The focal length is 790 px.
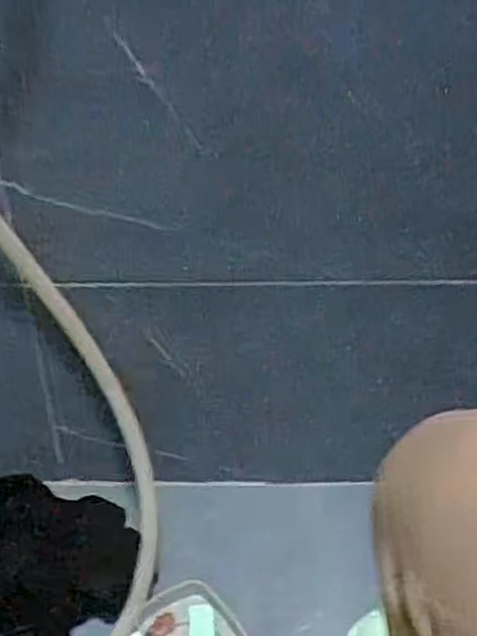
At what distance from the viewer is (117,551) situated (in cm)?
84.1

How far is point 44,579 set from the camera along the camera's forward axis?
2.687 ft

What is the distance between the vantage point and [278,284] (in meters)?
0.824

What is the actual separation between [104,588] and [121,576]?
22 millimetres

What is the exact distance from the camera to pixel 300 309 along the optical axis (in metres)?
0.849

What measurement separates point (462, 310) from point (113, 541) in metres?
0.450

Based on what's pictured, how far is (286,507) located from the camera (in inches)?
37.78

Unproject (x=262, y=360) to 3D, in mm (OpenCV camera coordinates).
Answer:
(27, 49, 896)

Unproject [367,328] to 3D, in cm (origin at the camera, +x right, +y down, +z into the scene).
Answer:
(14.0, 1.2, 86.3)

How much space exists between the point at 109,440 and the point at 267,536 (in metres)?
0.224

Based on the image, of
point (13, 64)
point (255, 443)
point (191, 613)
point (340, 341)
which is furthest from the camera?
point (255, 443)

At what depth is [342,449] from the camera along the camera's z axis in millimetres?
961

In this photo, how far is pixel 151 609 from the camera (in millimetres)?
791

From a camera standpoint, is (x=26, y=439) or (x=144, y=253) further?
(x=26, y=439)

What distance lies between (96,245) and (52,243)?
0.044 m

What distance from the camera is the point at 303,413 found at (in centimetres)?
93.6

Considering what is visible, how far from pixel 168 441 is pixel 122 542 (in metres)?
0.151

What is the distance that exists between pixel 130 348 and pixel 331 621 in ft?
1.196

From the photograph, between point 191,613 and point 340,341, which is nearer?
point 191,613

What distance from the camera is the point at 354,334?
0.870m

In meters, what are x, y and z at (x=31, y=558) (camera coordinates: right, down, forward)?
(-0.222, 0.258, 0.831)

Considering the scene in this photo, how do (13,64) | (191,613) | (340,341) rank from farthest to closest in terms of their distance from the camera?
(340,341) → (191,613) → (13,64)
